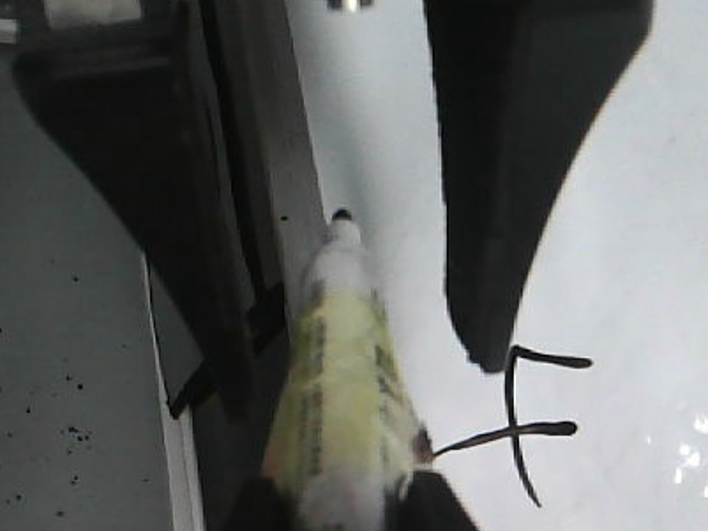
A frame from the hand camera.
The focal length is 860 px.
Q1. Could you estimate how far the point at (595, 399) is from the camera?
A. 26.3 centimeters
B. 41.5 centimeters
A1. A.

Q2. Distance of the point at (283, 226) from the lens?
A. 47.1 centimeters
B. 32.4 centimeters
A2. B.

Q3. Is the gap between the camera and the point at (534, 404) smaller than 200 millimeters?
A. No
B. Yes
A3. A.

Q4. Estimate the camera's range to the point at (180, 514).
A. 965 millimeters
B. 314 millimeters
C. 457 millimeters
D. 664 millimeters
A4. D.

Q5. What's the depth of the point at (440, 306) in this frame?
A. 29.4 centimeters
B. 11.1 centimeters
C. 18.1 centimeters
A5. A.

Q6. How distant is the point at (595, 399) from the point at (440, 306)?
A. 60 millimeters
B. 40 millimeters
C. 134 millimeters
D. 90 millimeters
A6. A.

